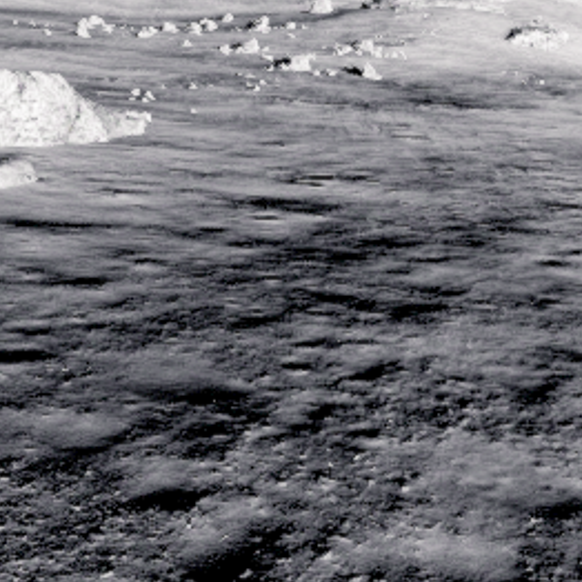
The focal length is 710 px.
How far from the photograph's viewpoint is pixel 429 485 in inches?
301

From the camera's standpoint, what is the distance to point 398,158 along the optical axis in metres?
26.0

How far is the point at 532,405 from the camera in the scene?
9540 millimetres

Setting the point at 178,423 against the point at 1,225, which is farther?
the point at 1,225

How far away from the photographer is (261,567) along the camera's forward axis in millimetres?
6364

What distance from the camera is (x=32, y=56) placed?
4271cm

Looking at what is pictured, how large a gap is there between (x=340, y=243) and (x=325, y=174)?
7194 millimetres

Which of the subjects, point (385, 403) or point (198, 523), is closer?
point (198, 523)

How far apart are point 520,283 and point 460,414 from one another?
6.14 meters

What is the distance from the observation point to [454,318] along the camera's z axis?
1219 centimetres

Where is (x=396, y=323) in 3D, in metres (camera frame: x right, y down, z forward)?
(1.75, 0.45, 11.73)

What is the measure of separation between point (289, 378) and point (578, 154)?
83.7 feet

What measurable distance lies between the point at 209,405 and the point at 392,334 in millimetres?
3628

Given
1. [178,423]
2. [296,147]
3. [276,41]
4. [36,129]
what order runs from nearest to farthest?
[178,423]
[36,129]
[296,147]
[276,41]

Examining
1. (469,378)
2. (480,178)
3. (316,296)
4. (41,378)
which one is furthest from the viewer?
(480,178)

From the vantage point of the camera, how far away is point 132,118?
25.9m

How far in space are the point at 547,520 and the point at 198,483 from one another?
341 centimetres

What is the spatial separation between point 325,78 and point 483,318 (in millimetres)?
42538

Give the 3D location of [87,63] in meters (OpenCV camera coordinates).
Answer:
(-12.44, -14.21, 43.15)

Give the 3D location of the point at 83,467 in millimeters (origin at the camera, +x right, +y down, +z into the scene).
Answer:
(-1948, 1601, 7432)

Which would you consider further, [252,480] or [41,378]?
[41,378]

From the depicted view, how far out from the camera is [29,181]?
17.5 metres

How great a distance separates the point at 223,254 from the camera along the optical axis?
14.2 metres
